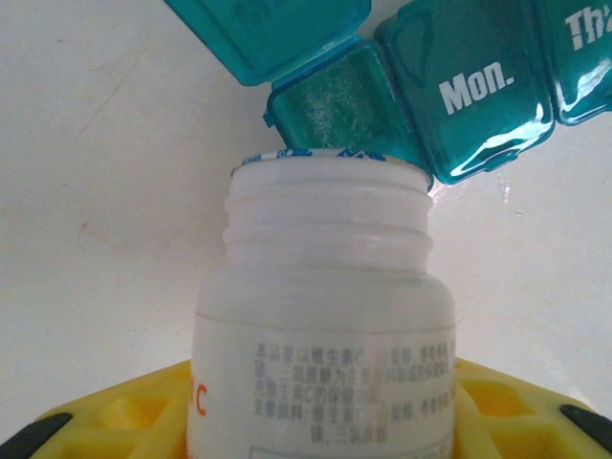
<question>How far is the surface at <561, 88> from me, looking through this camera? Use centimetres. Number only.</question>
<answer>8.0</answer>
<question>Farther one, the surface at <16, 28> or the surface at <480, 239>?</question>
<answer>surface at <480, 239></answer>
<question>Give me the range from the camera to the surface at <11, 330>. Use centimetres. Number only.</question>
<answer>13.1</answer>
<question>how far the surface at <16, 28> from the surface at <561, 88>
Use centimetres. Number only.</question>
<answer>12.6</answer>
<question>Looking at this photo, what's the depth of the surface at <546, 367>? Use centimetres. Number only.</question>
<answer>15.1</answer>
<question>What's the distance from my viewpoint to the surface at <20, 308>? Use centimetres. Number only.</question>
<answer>12.7</answer>
